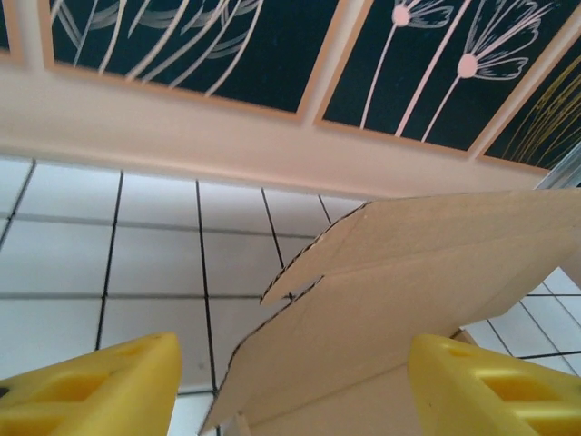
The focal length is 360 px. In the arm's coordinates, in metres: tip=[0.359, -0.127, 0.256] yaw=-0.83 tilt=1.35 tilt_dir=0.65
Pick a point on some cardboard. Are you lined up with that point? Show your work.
Cardboard: at (410, 267)
Spot straight below the gripper: below the image
Offset right in the image ≈ 0.091 m
Offset up in the image ≈ 0.095 m
Image right, in the arm's axes = (cos(yaw), sin(yaw)) = (cos(-0.83), sin(-0.83)) = (0.675, -0.738)
Image up, in the arm's axes = (-sin(yaw), cos(yaw)) = (0.738, 0.675)
Move = offset right * image right + offset up * image up = 0.091 * (0.675, -0.738) + 0.095 * (0.738, 0.675) = (0.132, -0.003) m
Target = tip + move = (0.359, -0.127) + (0.132, -0.003) = (0.491, -0.130) m
Distance to move = sqrt(0.132^2 + (-0.003)^2) = 0.132 m
Lined up (within 0.02 m)? 0.132 >= 0.02, so no
